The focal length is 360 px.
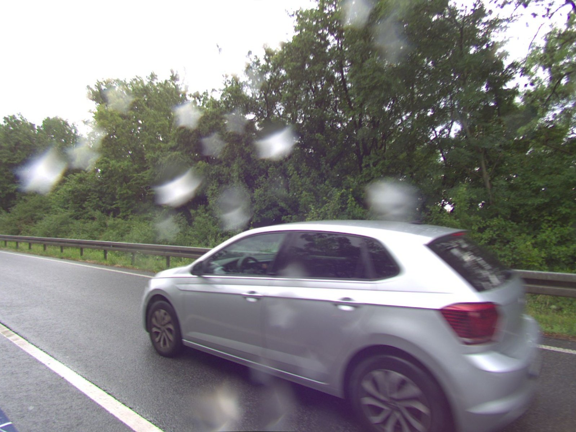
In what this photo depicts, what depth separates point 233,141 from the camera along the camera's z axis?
14808 millimetres

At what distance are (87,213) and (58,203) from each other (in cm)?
412

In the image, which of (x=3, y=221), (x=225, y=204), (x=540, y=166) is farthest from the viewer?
(x=3, y=221)

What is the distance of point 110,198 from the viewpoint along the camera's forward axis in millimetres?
20016

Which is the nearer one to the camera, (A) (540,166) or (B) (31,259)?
(A) (540,166)

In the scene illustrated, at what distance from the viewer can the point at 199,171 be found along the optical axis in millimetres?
16075

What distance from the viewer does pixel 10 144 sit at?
29.7 m

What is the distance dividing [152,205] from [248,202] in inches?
291

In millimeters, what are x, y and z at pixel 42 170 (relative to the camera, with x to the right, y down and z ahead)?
(-21925, -3980, 30477)

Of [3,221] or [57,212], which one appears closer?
[57,212]

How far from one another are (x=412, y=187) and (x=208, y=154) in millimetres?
11390

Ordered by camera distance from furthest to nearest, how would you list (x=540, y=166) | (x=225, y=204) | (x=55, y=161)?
(x=55, y=161)
(x=225, y=204)
(x=540, y=166)

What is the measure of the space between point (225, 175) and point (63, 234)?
35.9 feet

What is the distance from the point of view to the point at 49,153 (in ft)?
102

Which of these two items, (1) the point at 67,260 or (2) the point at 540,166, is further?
(1) the point at 67,260

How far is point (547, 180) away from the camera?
7835mm

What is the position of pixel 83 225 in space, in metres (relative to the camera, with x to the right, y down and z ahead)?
(-11.92, 0.56, 20.11)

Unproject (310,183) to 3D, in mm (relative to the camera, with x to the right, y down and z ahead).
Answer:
(719, -1003, 11530)

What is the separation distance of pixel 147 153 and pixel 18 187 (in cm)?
1818

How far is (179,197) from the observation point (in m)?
16.6

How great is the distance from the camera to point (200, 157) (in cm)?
2107

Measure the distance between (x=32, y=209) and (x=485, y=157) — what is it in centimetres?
2653

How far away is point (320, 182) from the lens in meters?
11.9
